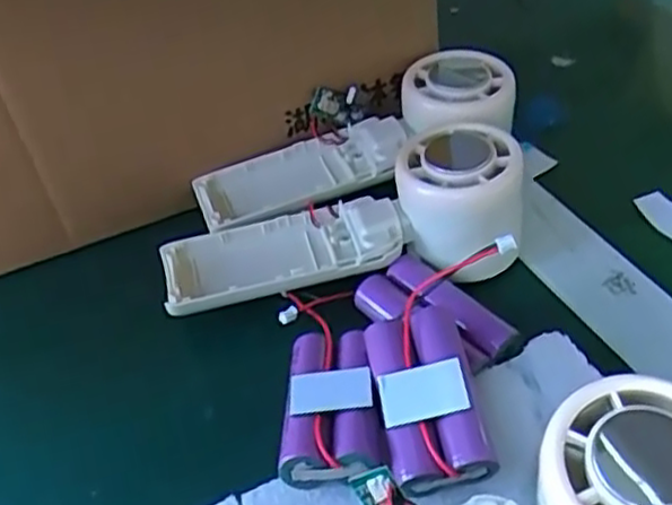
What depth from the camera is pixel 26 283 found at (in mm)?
395

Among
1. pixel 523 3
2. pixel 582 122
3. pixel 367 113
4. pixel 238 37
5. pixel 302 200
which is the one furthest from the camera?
pixel 582 122

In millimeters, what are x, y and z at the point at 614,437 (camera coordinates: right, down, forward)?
(79, 53, 221)

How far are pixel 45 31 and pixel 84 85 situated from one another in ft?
0.257

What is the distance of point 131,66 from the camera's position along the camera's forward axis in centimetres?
46.1

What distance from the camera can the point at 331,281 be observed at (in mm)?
344

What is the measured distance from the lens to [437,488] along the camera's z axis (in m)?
0.267

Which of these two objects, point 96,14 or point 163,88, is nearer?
point 96,14

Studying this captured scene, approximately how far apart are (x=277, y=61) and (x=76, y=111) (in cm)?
13.6

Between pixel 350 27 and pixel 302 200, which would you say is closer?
pixel 302 200

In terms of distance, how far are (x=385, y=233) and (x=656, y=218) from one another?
0.139 meters

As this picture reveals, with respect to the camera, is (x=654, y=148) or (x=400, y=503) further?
(x=654, y=148)

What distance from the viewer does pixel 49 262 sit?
0.396m

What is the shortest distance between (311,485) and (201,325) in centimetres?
10.5

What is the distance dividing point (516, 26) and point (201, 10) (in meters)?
0.318

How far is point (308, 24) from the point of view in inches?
19.83

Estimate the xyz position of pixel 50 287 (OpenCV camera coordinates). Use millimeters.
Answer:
(-144, 18, 395)

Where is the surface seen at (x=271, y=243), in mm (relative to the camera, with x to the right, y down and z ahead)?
(-30, -4, 369)

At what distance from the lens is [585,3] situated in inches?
25.56

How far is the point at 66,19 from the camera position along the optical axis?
380 mm

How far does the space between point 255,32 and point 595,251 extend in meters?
0.250

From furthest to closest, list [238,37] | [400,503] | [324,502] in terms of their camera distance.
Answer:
1. [238,37]
2. [324,502]
3. [400,503]

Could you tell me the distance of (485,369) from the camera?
30.5 cm
